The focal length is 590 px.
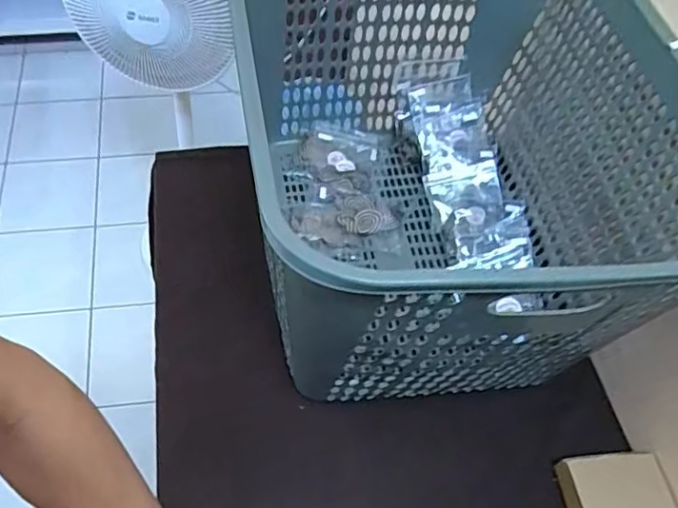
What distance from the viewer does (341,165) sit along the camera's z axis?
0.904 meters

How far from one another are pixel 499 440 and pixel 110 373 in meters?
1.195

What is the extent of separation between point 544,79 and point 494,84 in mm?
121

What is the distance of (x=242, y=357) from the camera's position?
2.358ft

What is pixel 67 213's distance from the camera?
6.146ft

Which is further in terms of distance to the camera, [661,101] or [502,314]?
[661,101]

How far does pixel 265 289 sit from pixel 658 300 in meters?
0.443

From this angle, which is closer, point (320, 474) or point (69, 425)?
point (69, 425)

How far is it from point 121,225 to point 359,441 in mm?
1427

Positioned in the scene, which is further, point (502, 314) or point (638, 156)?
point (638, 156)

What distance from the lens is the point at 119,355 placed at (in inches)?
62.68

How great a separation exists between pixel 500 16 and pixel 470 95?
111 mm

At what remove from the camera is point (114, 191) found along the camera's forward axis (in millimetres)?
1895

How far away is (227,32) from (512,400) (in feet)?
2.655

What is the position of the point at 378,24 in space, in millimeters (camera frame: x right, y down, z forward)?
(48, -318, 867)

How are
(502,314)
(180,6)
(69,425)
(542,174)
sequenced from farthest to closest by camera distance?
(180,6)
(542,174)
(502,314)
(69,425)

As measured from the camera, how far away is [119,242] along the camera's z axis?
6.019 ft

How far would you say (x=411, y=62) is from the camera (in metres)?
0.915

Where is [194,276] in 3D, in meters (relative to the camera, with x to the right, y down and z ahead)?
(-0.195, 0.031, 0.767)

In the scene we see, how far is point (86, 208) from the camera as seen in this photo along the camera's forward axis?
189.3 centimetres

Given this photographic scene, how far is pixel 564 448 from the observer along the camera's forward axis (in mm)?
691

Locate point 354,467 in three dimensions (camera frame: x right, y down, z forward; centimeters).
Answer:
(1.5, 24.1, 64.8)

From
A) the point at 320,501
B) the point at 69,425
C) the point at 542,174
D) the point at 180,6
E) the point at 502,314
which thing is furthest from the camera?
the point at 180,6
